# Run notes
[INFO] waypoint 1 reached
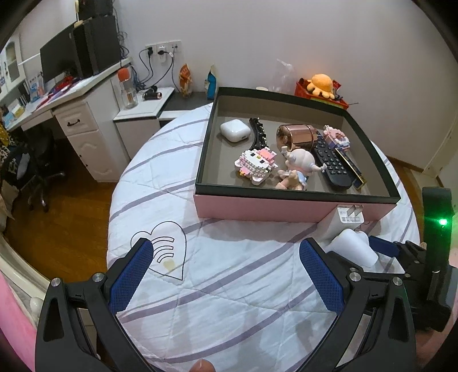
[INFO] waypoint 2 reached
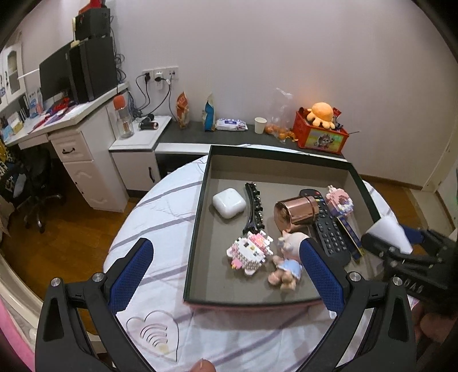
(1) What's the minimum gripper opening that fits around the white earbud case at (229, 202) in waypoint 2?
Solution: It measures about 0.042 metres.
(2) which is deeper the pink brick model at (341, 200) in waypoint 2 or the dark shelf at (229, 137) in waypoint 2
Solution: It's the dark shelf.
